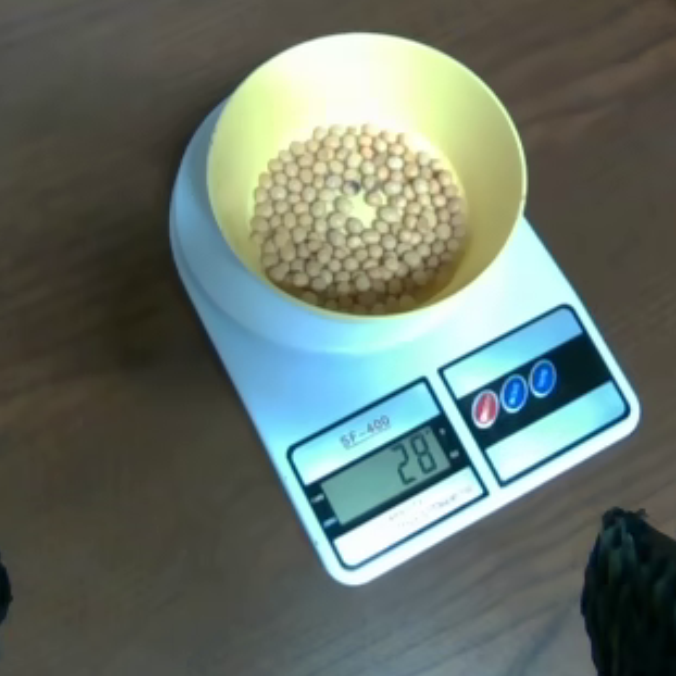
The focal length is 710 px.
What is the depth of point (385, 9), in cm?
38.8
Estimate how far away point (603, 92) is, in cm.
37.0
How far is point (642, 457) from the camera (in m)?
0.311
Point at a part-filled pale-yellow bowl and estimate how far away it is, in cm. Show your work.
Position in the image: (357, 77)
Opposite edges: (209, 176), (524, 176)
Span in pixels = 524 - 209 = 315 px
Real span ≈ 11.9 cm
Distance = focal length × real span / span in pixels = 710 × 11.9 / 315 = 26.8 cm
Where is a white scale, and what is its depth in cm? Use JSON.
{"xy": [418, 424], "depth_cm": 29.6}
